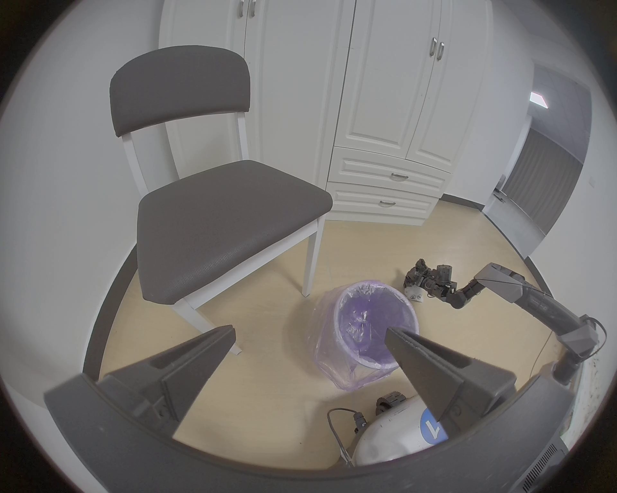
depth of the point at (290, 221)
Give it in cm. Roughly 28.2 cm.
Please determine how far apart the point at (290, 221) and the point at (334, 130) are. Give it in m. Roughly 0.613 m in a straight line.
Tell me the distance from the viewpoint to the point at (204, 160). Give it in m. The point at (204, 160) sits about 0.670 m away.
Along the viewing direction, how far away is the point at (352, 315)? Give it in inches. Close to 17.3 in.
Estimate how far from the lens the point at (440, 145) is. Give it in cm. Estimated at 67.0 cm.
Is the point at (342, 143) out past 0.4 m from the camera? yes
